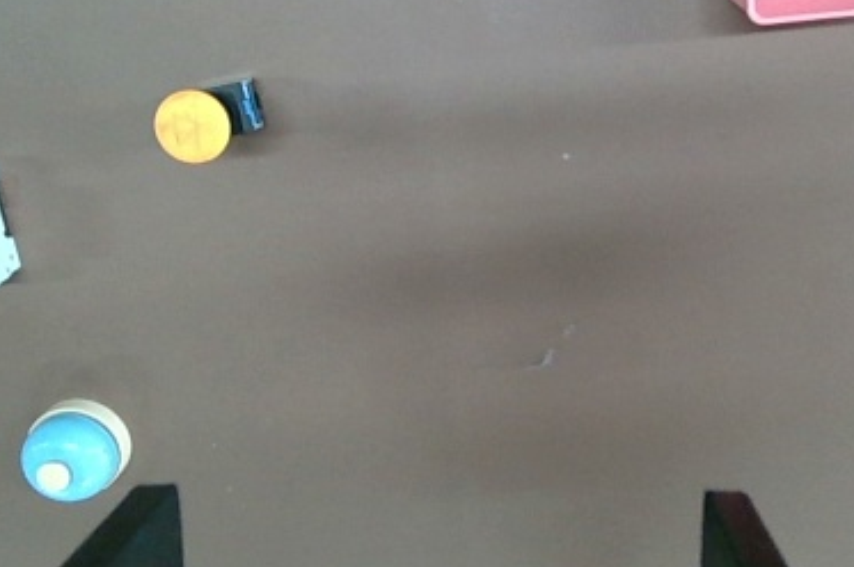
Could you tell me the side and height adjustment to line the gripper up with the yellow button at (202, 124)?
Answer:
Left by 0.147 meters, then up by 0.059 meters.
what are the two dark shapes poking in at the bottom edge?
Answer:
They look like the two fingers of the gripper carrying the camera.
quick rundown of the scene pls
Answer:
It's a view down onto a mostly empty grey-brown surface. A yellow disc-topped item sits by a small dark block at upper left, and a round blue and white item is at lower left. A pink item and a pale one are cut off by the top right and left edges.
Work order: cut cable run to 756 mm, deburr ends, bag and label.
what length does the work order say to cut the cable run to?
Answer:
The work order says to cut it to 756 mm.
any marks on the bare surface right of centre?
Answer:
Yes, there are a few small pale scuffs or specks on it.
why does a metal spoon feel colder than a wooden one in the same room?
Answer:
Metal conducts heat away from your hand faster than wood does, so it feels colder at the same temperature.
